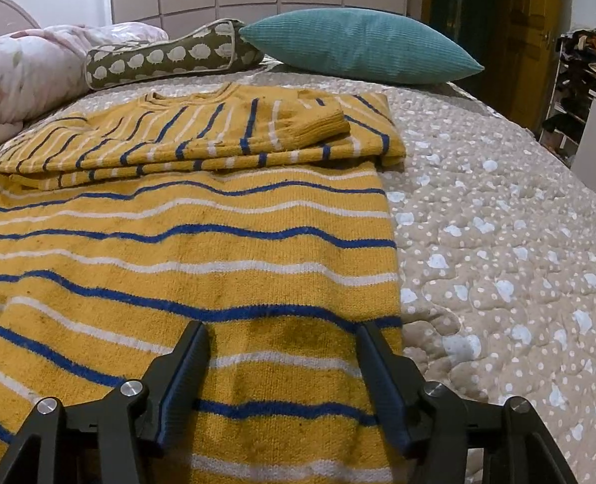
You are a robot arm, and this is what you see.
Question: Find the distance between the beige dotted bed cover seen at (513, 254) and the camera. Use cm. If something is missing from the image, reply 'NOT_FOUND'.
Answer: about 15.7 centimeters

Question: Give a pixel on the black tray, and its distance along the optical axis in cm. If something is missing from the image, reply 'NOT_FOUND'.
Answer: NOT_FOUND

Question: Point to the sweater, then give the depth in cm. If something is missing from the image, reply 'NOT_FOUND'.
Answer: (188, 244), 14.2 centimeters

